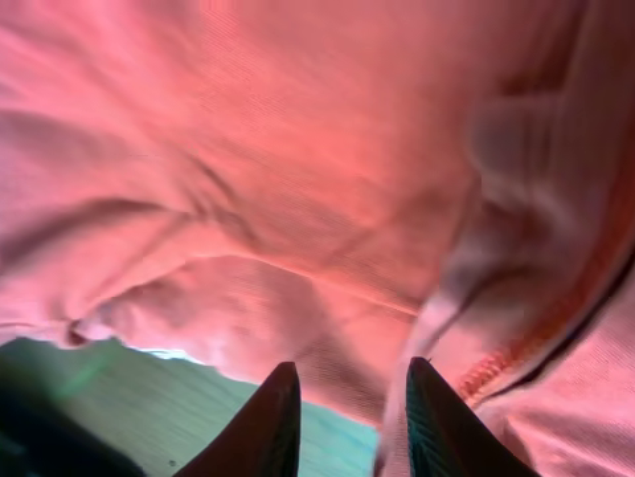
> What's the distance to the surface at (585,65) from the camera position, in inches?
I'd say 3.3 in.
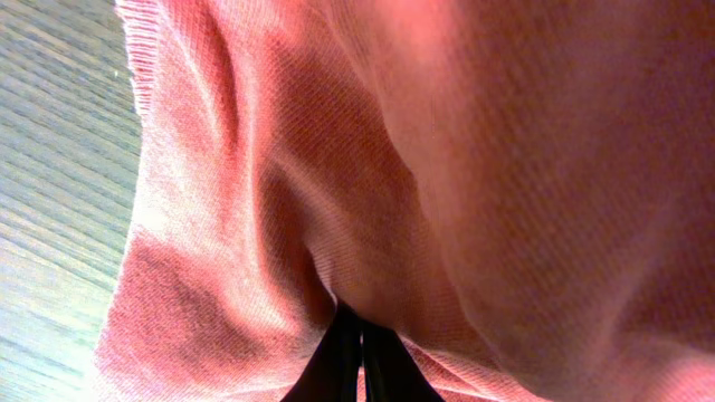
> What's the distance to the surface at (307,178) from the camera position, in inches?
I'd say 3.1 in.
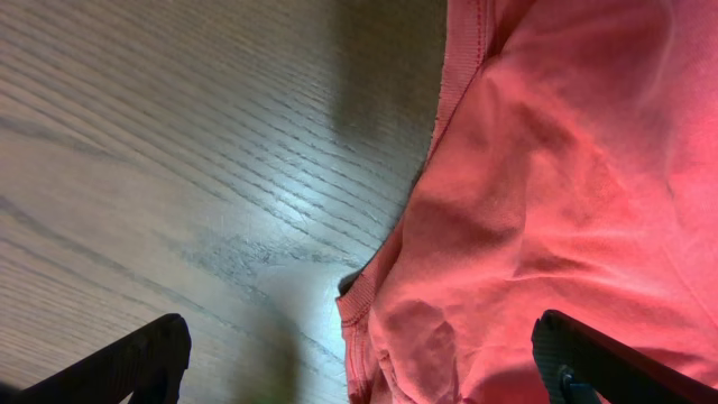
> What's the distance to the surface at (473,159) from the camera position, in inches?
I'd say 6.9 in.
